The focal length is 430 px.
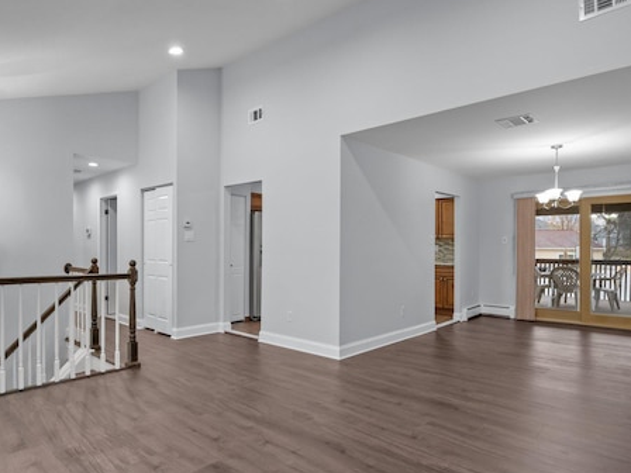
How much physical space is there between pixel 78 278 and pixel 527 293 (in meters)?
6.99

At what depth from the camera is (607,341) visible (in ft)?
19.5

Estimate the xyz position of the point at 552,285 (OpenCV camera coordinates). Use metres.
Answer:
(4.02, 0.84, 7.56)

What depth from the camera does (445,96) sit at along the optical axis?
13.0 feet

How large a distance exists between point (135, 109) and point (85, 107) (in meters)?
0.74

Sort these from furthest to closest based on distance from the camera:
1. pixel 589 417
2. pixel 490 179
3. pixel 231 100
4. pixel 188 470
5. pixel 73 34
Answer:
pixel 490 179 > pixel 231 100 > pixel 73 34 > pixel 589 417 > pixel 188 470

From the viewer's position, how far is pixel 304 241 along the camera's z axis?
5.18 m

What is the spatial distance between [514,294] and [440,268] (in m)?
1.49

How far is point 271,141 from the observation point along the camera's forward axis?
5592mm

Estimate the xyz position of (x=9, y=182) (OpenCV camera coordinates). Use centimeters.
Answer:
(-410, -72, 556)

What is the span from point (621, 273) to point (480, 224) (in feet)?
7.34

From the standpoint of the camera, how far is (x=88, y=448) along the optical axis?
2.50m

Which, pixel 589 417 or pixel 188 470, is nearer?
pixel 188 470

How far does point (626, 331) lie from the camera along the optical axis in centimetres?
667

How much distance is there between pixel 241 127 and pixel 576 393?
4862 mm

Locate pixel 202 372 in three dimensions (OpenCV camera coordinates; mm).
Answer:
(-1127, 1346, 4155)

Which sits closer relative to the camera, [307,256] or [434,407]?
[434,407]

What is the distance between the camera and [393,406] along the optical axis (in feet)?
11.1

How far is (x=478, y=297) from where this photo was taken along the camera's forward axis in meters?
8.04

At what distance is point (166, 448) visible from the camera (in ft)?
8.31

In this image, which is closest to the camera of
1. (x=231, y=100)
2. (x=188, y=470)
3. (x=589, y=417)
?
(x=188, y=470)

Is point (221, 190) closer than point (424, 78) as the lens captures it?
No

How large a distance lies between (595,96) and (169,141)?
4926 mm
